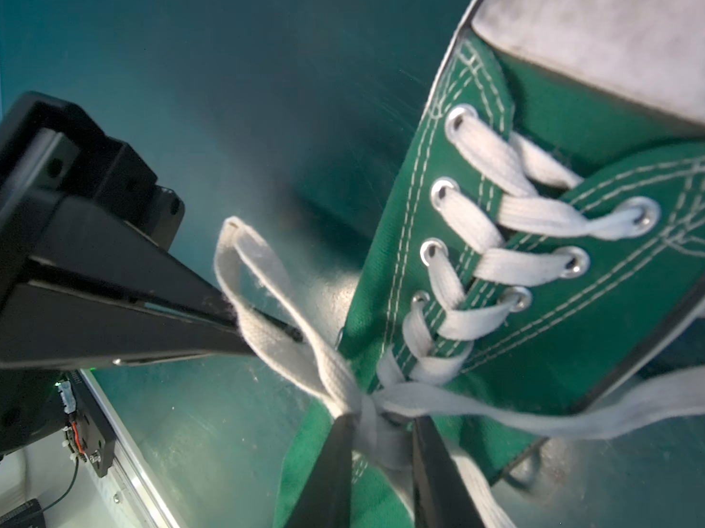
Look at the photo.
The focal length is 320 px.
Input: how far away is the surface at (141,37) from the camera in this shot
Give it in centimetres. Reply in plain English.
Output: Around 23 cm.
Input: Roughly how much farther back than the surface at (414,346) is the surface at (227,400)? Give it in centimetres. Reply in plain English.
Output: I'd say 15 cm.
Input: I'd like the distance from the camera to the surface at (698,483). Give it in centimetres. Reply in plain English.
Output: Roughly 10 cm from the viewpoint.
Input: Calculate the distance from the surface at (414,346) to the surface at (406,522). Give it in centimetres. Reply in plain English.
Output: It's about 7 cm.
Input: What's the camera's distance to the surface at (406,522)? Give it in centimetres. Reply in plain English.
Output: It's 12 cm away.
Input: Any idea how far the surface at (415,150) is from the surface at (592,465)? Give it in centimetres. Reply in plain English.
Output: It comes to 12 cm.
